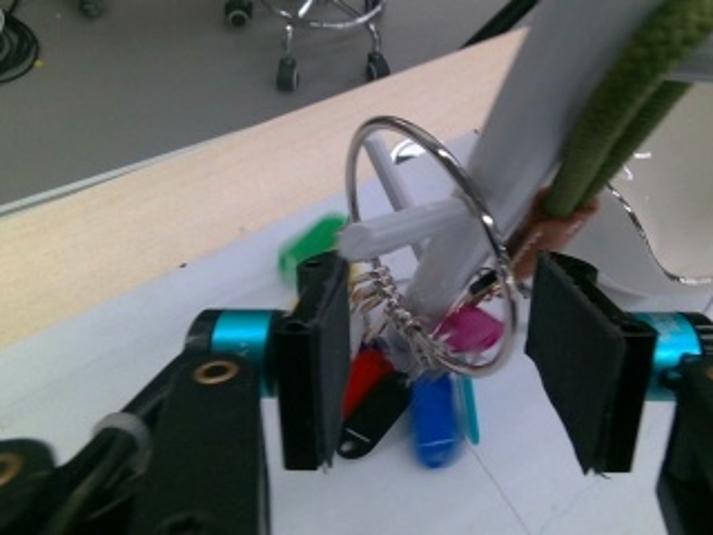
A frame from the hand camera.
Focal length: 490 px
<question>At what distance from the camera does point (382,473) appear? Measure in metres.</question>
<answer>It's roughly 0.223 metres from the lens.</answer>
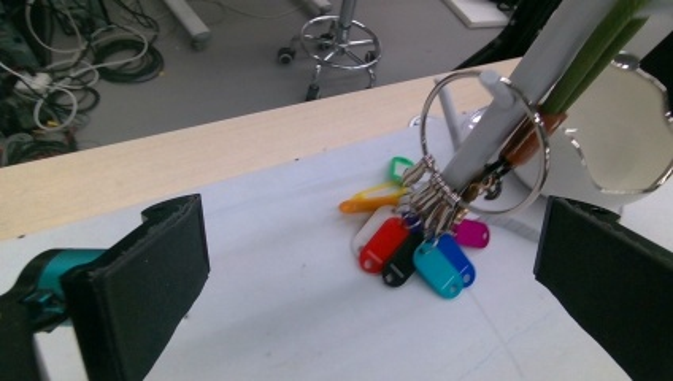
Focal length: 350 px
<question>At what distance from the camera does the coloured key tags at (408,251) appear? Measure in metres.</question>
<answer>It's roughly 0.258 metres from the lens.</answer>
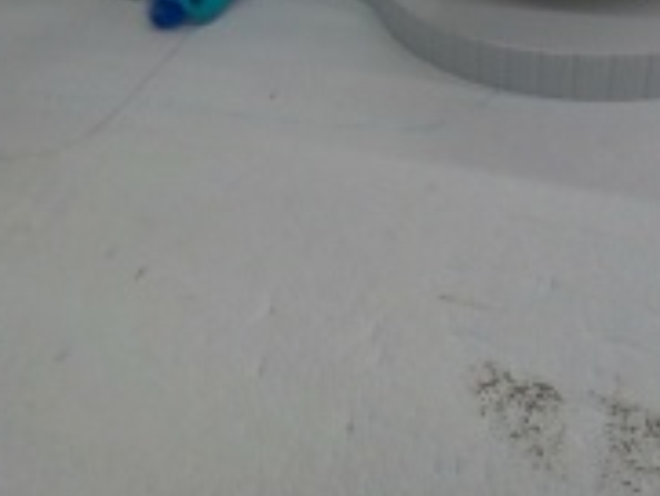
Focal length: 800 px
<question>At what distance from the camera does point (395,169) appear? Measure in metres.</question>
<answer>It's roughly 0.239 metres from the lens.</answer>
